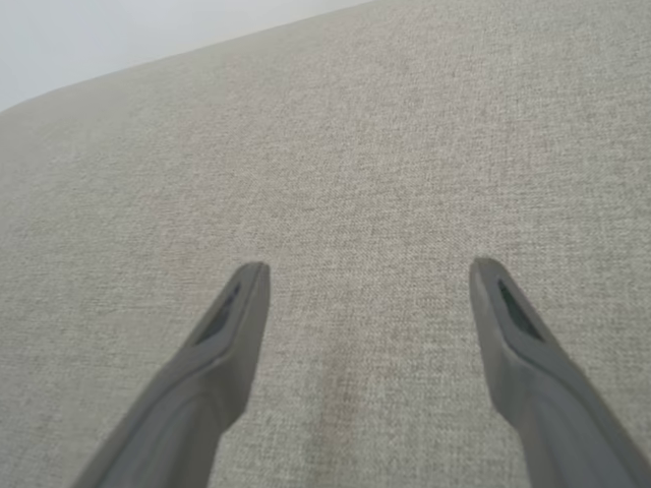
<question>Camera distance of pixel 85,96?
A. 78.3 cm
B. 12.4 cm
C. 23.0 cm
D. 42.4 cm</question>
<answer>D</answer>
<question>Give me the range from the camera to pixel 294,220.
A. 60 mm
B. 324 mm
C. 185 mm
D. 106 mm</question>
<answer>C</answer>
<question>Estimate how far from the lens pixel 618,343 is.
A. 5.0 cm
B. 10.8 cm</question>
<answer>B</answer>
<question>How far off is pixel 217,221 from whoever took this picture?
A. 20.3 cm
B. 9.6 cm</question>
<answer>A</answer>
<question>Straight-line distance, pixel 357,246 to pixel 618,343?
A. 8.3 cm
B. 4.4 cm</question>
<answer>A</answer>
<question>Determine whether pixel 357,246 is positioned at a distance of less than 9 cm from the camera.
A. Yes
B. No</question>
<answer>B</answer>
